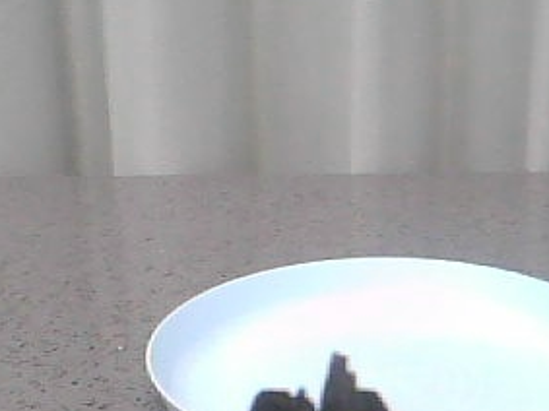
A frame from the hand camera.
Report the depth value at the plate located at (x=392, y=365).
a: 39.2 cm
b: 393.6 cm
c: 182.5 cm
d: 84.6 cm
a
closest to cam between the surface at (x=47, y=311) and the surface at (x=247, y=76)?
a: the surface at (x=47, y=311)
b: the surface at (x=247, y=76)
a
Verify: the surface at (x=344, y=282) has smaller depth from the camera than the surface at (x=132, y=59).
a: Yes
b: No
a
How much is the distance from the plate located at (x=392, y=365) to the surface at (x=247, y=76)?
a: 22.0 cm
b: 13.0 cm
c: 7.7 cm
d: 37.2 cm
d
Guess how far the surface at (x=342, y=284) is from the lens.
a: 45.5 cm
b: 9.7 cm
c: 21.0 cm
a
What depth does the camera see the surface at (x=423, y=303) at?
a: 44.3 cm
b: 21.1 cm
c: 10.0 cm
a
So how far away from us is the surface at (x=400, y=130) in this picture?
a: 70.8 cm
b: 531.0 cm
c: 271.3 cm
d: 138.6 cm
a
